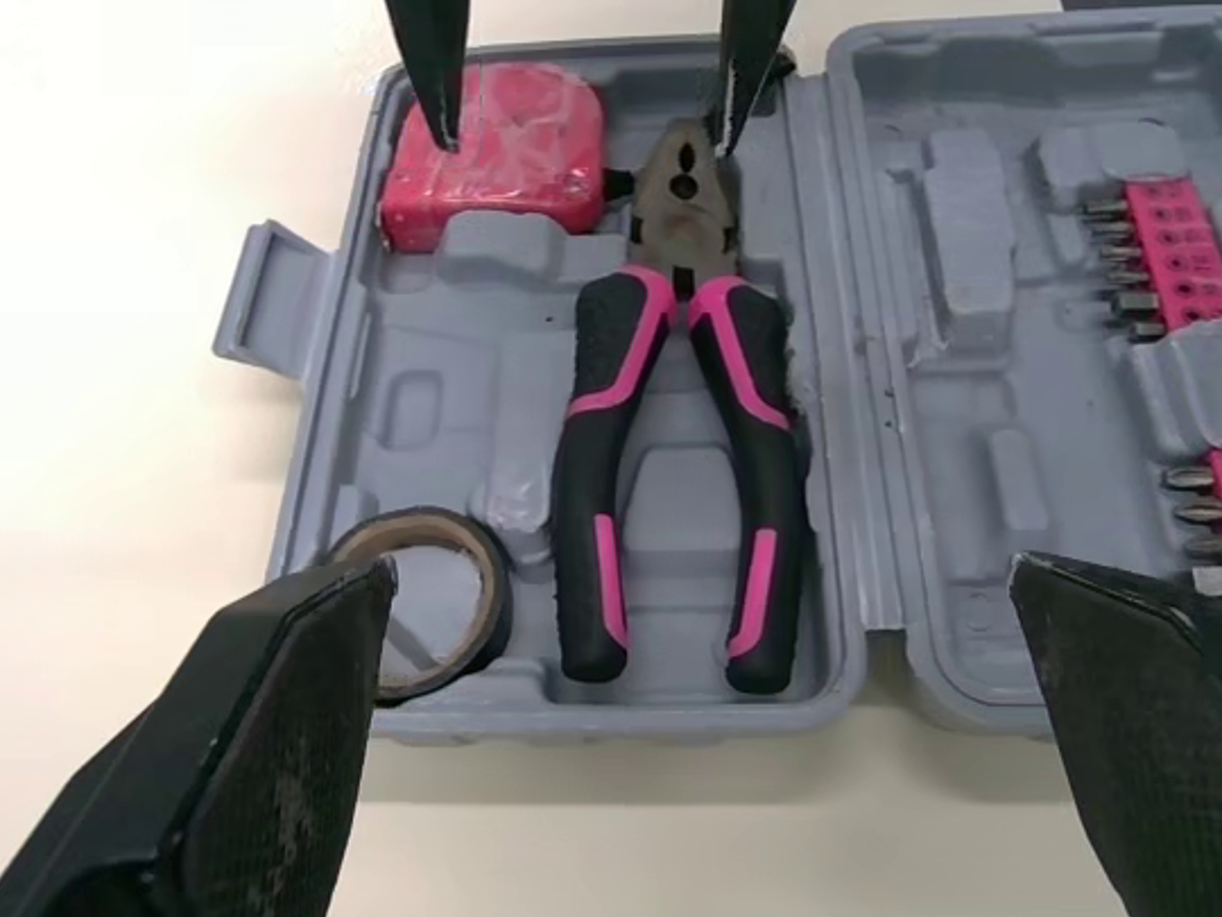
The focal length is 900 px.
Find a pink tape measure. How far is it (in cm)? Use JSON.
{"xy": [498, 148], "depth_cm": 24.0}
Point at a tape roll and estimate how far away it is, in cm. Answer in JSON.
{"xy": [433, 607], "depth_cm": 18.6}
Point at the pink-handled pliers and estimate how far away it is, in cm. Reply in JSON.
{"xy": [763, 472], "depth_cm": 18.4}
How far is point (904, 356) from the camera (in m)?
0.195
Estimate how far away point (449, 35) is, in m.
0.158
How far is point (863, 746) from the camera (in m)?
0.174
